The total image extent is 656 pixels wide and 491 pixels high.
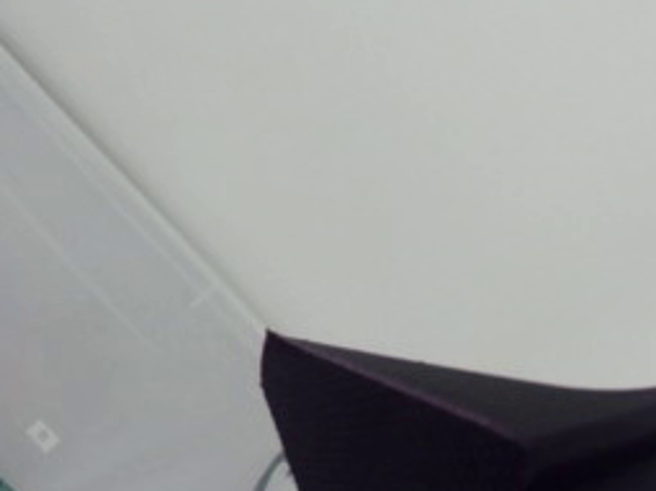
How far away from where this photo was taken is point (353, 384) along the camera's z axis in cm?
8.6

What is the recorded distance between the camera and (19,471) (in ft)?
0.89

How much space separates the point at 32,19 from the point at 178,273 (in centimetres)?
44.6

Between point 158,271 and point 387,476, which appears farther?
point 158,271

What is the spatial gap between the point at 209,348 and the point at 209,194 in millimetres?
327

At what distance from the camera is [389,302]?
536 millimetres

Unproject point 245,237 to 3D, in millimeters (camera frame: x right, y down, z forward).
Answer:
(-77, -7, 545)

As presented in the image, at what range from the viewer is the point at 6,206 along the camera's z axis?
22.0cm

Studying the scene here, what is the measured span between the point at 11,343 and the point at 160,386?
81 mm

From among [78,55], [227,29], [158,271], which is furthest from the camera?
[78,55]

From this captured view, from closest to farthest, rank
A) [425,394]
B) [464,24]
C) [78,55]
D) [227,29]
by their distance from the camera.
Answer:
1. [425,394]
2. [464,24]
3. [227,29]
4. [78,55]

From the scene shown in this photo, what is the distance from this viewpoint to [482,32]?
1.450ft

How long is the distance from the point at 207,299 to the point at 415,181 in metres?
0.30

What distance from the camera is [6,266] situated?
229 millimetres

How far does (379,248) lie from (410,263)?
0.03 metres

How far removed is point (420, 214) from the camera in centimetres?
50.3

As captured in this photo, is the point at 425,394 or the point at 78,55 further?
the point at 78,55

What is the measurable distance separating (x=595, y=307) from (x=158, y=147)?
438 millimetres

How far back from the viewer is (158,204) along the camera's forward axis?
1.816 feet

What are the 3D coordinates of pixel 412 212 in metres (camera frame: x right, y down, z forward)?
(0.074, -0.027, 0.503)

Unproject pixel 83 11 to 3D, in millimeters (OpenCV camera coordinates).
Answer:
(-227, -230, 499)

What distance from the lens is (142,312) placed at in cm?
22.9

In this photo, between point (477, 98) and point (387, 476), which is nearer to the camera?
point (387, 476)
